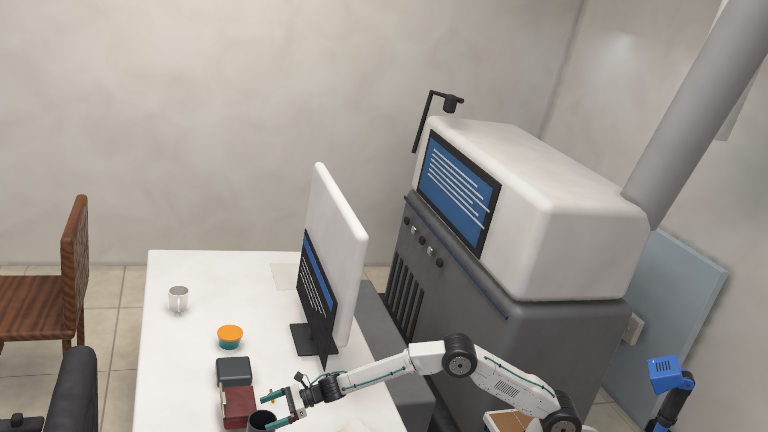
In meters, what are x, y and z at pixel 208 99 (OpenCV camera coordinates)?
(-1.159, -0.769, 3.674)

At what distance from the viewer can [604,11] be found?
4019 millimetres

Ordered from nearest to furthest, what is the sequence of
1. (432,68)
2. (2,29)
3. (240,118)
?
(2,29) < (240,118) < (432,68)

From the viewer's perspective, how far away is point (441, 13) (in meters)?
3.916

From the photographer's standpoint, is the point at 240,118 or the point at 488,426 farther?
the point at 240,118

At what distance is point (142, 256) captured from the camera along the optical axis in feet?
13.153

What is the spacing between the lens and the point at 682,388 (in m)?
1.535

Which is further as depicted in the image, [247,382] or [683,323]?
[683,323]

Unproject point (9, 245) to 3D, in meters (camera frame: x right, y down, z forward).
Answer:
(-2.479, 0.195, 3.683)

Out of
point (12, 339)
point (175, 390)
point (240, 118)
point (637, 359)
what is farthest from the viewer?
point (240, 118)

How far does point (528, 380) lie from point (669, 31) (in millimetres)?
2729

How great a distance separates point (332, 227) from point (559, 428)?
3.490 feet

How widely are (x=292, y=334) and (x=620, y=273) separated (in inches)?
60.20

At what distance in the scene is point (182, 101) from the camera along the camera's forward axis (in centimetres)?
362.8

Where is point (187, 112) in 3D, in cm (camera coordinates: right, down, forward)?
(-129.6, -68.2, 366.8)

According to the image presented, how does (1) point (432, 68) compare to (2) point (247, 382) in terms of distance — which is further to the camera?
(1) point (432, 68)

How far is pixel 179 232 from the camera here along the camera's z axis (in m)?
4.017

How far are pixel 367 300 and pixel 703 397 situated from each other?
2.003 meters

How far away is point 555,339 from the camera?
258.5cm

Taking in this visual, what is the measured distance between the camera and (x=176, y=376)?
82.53 inches

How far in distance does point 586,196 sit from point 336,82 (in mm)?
2075

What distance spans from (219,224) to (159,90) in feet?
3.414

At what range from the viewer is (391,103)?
4.096 m
